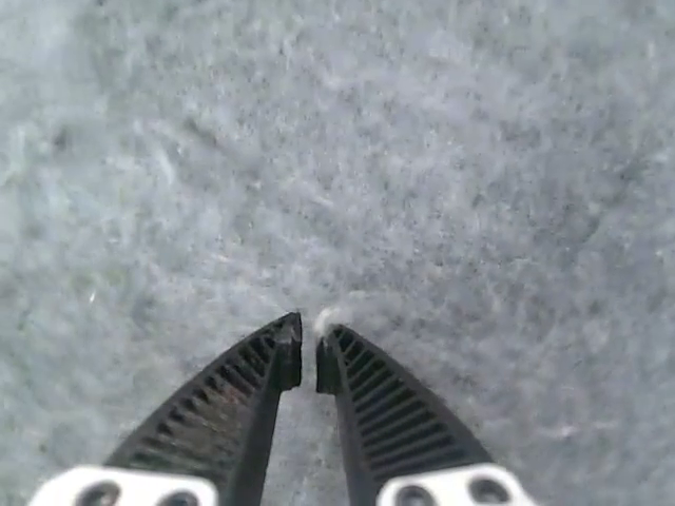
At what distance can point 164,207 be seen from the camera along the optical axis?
133mm

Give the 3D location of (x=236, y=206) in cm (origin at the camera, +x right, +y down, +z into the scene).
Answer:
(-3.1, -1.3, 13.3)

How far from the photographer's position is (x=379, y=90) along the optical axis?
0.456 ft

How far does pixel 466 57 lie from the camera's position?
0.464 ft

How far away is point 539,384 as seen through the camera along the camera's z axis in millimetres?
135

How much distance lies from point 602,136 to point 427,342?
0.263 ft

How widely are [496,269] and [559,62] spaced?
65 millimetres

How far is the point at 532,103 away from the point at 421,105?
0.109 ft

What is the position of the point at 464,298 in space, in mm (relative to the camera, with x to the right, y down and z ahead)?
(33, 13, 134)

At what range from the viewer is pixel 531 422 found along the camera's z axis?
133 mm

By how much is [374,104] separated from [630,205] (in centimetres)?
8.0

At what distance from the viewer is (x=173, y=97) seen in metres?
0.136

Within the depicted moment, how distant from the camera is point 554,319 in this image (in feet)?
0.447

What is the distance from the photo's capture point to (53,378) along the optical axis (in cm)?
12.9

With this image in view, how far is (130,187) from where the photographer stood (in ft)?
0.437

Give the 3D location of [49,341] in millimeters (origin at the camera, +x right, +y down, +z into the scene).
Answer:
(-81, 24, 129)

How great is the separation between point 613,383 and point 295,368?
0.090 m

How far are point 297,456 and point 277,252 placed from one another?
0.186ft
